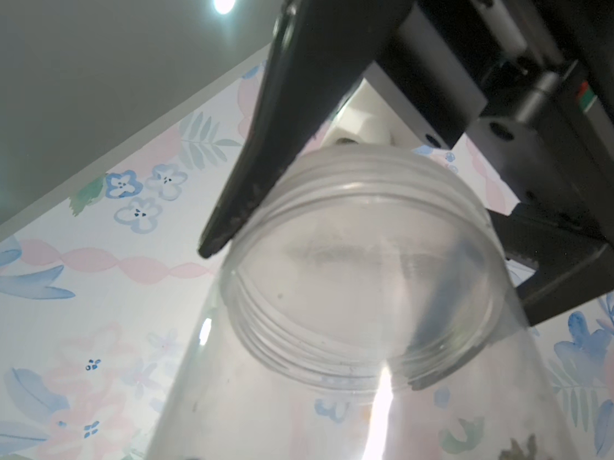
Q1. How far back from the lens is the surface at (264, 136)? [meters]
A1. 0.082 meters

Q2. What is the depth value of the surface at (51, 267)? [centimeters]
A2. 57.2 centimeters

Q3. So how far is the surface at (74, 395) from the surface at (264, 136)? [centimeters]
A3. 54.6 centimeters

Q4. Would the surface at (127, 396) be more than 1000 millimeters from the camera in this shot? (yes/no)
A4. no

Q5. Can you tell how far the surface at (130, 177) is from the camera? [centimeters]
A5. 63.7 centimeters

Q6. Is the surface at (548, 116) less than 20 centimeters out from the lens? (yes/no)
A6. yes

